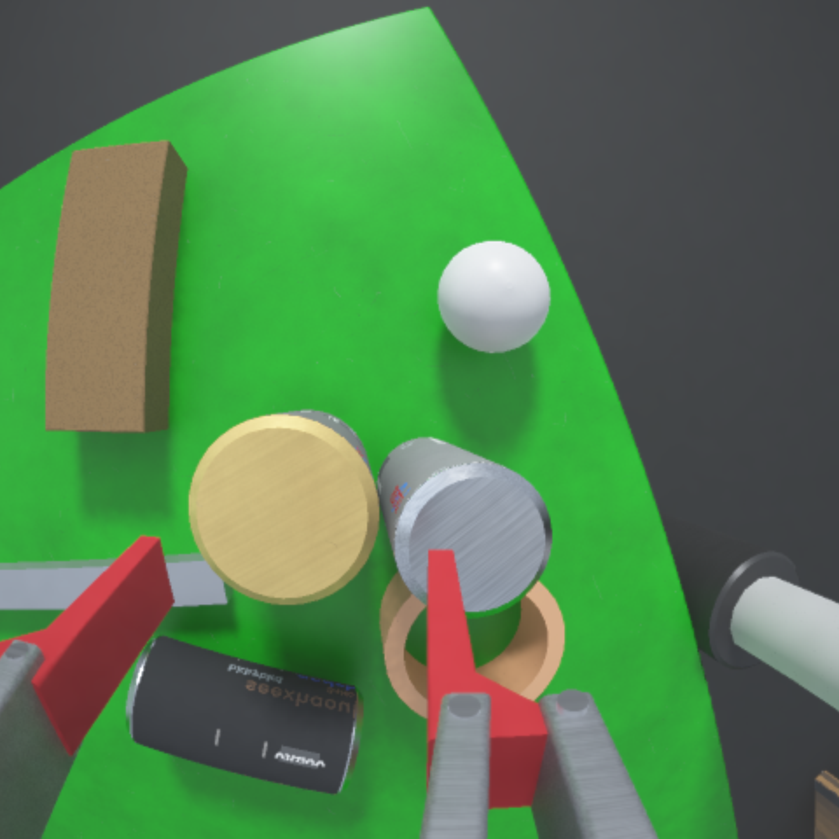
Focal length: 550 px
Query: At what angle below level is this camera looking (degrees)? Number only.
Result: 83
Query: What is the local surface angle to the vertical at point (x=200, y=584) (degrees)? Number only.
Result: 90
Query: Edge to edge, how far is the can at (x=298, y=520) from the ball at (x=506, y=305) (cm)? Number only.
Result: 7.1
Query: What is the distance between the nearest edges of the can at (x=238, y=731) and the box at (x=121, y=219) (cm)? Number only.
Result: 11.2
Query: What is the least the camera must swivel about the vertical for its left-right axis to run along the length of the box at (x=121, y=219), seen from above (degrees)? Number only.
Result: 89
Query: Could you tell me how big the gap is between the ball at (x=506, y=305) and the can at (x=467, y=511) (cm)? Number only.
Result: 5.0
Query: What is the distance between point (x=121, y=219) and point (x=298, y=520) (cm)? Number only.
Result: 18.8
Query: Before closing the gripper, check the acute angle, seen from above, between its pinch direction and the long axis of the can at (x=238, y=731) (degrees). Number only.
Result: 15
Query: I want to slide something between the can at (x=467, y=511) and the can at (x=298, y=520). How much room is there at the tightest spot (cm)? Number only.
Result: 0.5
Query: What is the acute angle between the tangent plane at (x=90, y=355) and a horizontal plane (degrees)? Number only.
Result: 0
